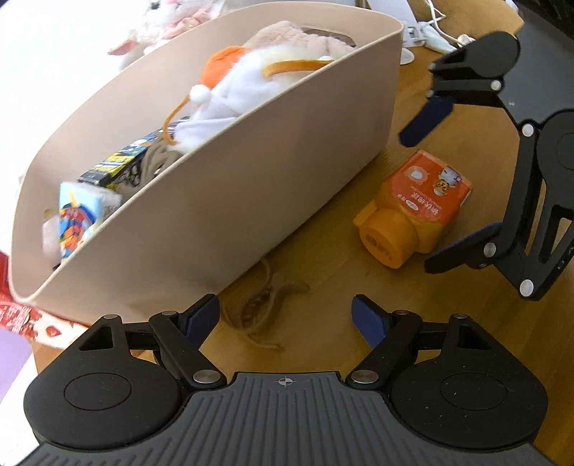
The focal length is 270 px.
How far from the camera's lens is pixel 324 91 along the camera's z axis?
0.122 metres

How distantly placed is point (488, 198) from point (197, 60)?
30.2 cm

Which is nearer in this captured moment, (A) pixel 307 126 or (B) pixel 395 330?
(B) pixel 395 330

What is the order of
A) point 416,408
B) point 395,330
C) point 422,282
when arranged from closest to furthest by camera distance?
point 416,408, point 395,330, point 422,282

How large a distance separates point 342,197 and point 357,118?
0.073 metres

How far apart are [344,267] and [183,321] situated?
124 millimetres

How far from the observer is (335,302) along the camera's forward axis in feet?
0.580

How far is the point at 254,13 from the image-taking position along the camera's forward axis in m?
0.205

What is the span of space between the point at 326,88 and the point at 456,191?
0.364ft

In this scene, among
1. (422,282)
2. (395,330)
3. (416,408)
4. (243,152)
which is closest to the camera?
(416,408)

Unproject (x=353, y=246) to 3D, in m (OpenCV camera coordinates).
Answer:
(0.051, 0.009, 0.194)

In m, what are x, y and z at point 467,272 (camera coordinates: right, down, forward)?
(0.133, 0.028, 0.158)

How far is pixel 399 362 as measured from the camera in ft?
0.216

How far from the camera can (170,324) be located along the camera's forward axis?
87 mm

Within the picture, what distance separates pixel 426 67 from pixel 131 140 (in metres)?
0.396

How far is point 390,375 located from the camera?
0.060 m

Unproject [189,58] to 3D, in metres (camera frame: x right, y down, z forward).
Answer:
(-0.096, -0.175, 0.207)

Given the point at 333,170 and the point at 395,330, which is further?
the point at 333,170

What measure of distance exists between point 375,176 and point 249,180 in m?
0.134

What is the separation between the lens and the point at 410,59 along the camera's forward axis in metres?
0.301

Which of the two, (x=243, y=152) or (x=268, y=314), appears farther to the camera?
(x=268, y=314)

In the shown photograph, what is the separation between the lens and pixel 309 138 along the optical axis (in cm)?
14.0

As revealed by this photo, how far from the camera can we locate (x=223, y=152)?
108 millimetres
